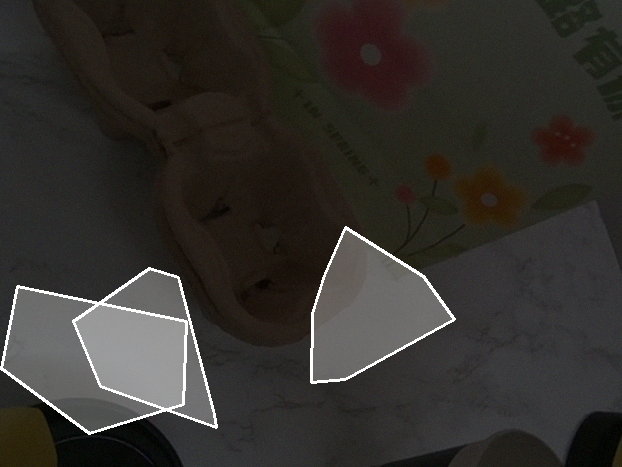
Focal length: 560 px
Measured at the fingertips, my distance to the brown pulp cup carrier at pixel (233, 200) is 9.0 inches.
